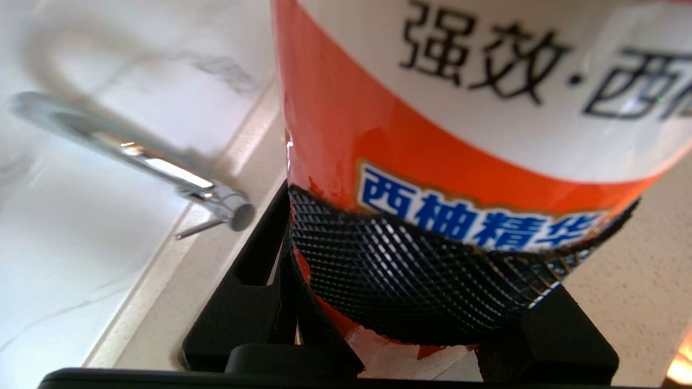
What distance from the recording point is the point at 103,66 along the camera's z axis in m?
0.412

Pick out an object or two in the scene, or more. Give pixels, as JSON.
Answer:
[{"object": "bottle", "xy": [459, 108]}, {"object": "chrome faucet", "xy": [162, 167]}]

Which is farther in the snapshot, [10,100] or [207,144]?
[207,144]

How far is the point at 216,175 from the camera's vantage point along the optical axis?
58.4cm

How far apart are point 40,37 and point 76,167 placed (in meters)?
0.148

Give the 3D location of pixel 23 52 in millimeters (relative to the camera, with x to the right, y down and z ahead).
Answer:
(-333, -149, 356)

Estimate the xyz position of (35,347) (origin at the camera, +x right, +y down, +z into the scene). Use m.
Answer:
(-0.432, 0.206, 0.478)

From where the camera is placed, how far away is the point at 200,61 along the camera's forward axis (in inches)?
19.59

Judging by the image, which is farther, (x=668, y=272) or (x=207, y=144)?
(x=207, y=144)

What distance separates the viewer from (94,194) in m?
0.461

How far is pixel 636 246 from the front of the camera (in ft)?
1.140

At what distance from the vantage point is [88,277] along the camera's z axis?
1.629 ft

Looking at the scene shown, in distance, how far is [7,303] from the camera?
43.2cm

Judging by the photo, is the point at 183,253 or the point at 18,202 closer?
the point at 18,202

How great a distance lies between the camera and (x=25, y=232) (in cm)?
41.8

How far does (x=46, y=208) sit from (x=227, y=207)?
212mm

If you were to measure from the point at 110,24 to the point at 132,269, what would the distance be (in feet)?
1.154

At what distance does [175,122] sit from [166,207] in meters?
0.137
